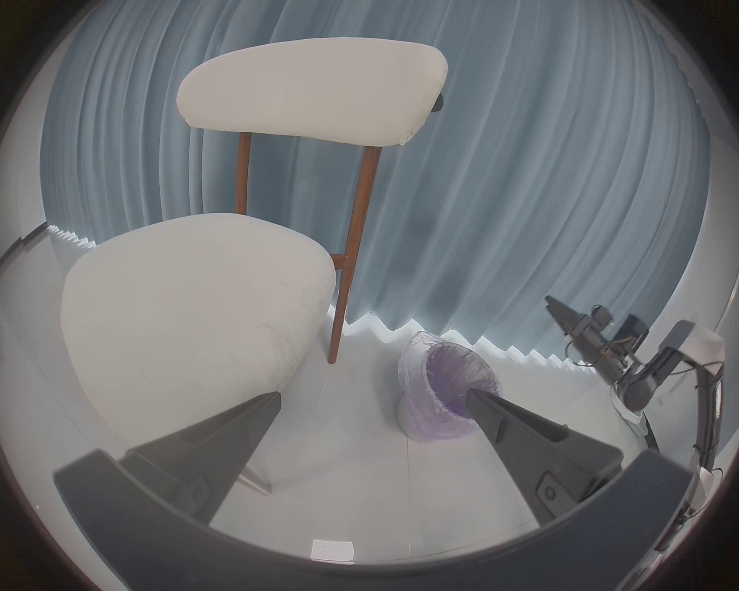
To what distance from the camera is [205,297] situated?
0.561ft

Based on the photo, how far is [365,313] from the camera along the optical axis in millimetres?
855

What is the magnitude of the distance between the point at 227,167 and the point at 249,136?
0.219m

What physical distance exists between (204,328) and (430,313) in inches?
32.05

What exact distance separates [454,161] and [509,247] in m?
0.414

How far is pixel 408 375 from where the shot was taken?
0.458 metres

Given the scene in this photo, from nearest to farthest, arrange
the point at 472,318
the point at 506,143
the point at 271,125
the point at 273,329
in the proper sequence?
the point at 273,329
the point at 271,125
the point at 506,143
the point at 472,318

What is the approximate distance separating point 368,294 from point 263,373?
0.648m

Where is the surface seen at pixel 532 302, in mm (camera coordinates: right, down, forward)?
(745, 27, 753)

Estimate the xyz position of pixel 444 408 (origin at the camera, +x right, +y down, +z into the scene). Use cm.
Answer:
(15.6, 23.0, 36.3)

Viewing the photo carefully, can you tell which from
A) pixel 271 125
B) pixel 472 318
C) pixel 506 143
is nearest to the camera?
pixel 271 125

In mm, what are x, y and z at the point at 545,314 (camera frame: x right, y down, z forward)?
(883, 94, 797)

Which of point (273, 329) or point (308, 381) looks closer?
point (273, 329)

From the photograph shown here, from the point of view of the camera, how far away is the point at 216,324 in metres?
0.152

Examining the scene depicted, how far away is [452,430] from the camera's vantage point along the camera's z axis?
0.369m

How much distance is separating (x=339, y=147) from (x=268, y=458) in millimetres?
831

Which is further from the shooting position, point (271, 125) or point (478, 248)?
point (478, 248)

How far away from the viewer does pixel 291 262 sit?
0.885ft

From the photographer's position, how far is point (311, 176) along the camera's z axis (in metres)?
0.502

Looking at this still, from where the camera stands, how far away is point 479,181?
53.5 centimetres

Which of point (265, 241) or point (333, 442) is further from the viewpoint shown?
point (333, 442)

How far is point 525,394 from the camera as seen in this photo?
73.5 centimetres

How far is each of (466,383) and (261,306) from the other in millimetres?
554
